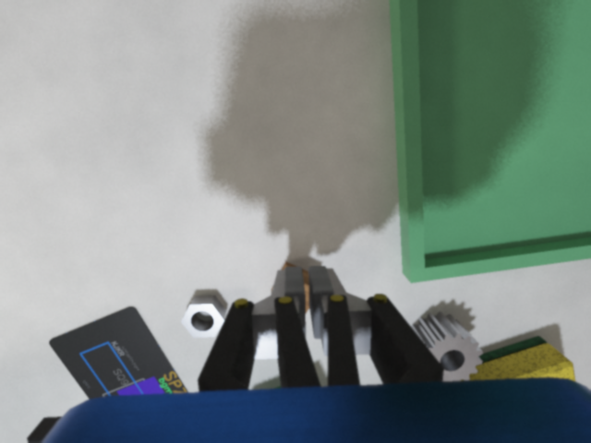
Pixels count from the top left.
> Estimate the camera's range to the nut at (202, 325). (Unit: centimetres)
18.6 cm
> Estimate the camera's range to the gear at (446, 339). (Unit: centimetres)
17.5 cm
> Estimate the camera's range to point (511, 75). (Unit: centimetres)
15.9 cm
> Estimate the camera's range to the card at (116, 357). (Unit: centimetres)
19.3 cm
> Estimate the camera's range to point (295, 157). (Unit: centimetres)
16.8 cm
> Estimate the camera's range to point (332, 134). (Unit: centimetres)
16.6 cm
